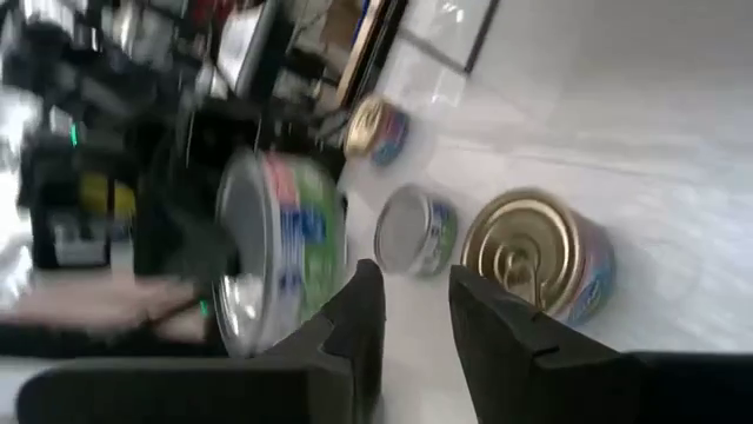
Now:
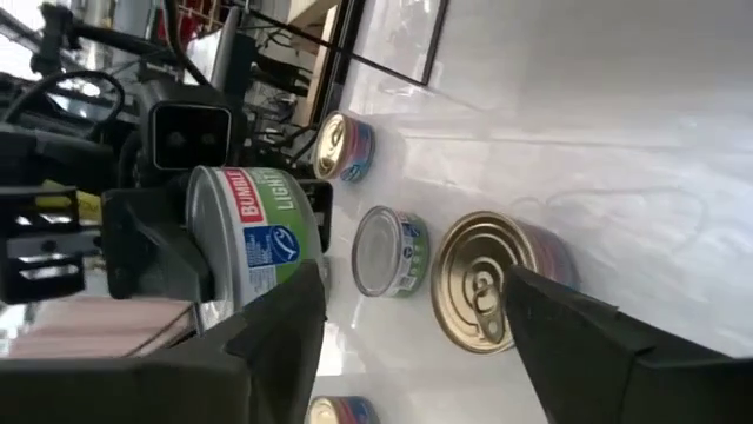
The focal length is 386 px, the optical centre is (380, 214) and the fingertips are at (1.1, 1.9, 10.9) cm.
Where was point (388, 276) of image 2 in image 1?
[413, 252]
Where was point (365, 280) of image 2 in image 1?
[387, 256]
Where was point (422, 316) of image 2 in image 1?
[442, 297]
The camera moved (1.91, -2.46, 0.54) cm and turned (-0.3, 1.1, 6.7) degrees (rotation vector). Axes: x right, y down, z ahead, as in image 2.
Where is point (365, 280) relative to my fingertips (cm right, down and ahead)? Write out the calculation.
Match in image 1: (387, 256)
Lens distortion: small
Corrected for the turn = (387, 256) rotated by (0.3, -1.1, -6.7) degrees = (384, 253)
Parallax in y = 253 - 280 = -27 px
Pixels from centre = 253 - 214 = 39 px
Depth = (focal length × move down - pixels from centre × move ahead) / parallax = (386 × (-2.46) - 39 × 0.54) / (-27) = (-949.56 - 21.06) / (-27) = -970.62 / (-27) = 35.9 cm
Right of the camera = (x - centre x) × depth / focal length = (365 - 380) × 35.9 / 386 = -1.4 cm
Down from the camera = (y - centre y) × depth / focal length = (280 - 214) × 35.9 / 386 = 6.1 cm
Offset = (right, down, depth) - fingertips = (-1.4, 6.1, 35.9) - (1.1, 1.9, 10.9) = (-2.5, 4.2, 25.0) cm
Would the fingertips close on that exact spot? no
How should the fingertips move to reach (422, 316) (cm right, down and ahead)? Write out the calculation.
Match in image 1: (442, 297)
Lens distortion: small
Corrected for the turn = (442, 297) rotated by (0.3, -1.1, -6.7) degrees = (443, 287)
Parallax in y = 287 - 316 = -29 px
Pixels from centre = 287 - 214 = 73 px
Depth = (focal length × move down - pixels from centre × move ahead) / parallax = (386 × (-2.46) - 73 × 0.54) / (-29) = (-949.56 - 39.42) / (-29) = -988.98 / (-29) = 34.1 cm
Right of the camera = (x - centre x) × depth / focal length = (422 - 380) × 34.1 / 386 = 3.7 cm
Down from the camera = (y - centre y) × depth / focal length = (316 - 214) × 34.1 / 386 = 9.0 cm
Offset = (right, down, depth) - fingertips = (3.7, 9.0, 34.1) - (1.1, 1.9, 10.9) = (2.6, 7.1, 23.2) cm
Would the fingertips close on that exact spot? no
